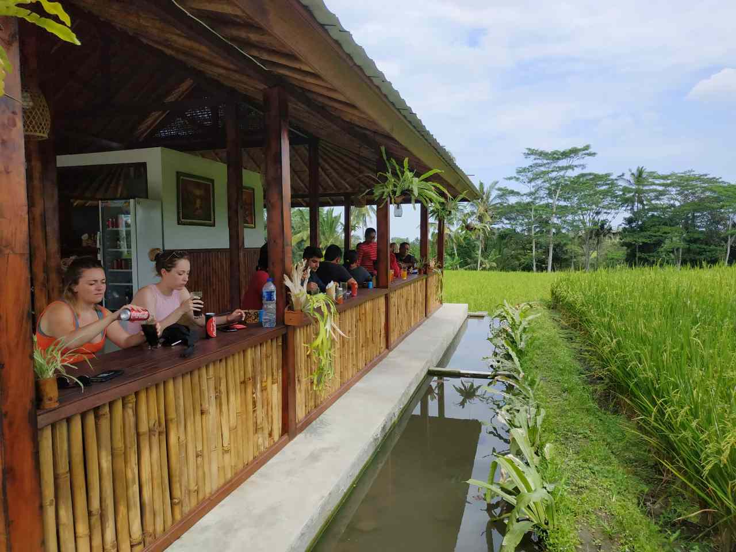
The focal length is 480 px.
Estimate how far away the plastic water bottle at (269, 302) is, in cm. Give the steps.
Endpoints: (268, 277), (268, 327)
Real size ≈ 35.6 cm
Size in the image = 327 - 277 = 50 px
Depth = focal length · real size / size in the image = 480 · 35.6 / 50 = 341.8 cm
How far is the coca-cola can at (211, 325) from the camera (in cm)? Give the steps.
Endpoints: (210, 313), (211, 338)
Real size ≈ 16.1 cm
Size in the image = √((211 - 210)² + (338 - 313)²) = 25 px
Depth = focal length · real size / size in the image = 480 · 16.1 / 25 = 309.1 cm
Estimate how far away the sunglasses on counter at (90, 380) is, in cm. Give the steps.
Endpoints: (57, 381), (122, 373)
Real size ≈ 27.8 cm
Size in the image = √((122 - 57)² + (381 - 373)²) = 65 px
Depth = focal length · real size / size in the image = 480 · 27.8 / 65 = 205.3 cm
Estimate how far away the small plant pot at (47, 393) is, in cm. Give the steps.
Endpoints: (46, 377), (51, 409)
Real size ≈ 11.3 cm
Size in the image = √((51 - 46)² + (409 - 377)²) = 32 px
Depth = focal length · real size / size in the image = 480 · 11.3 / 32 = 169.5 cm
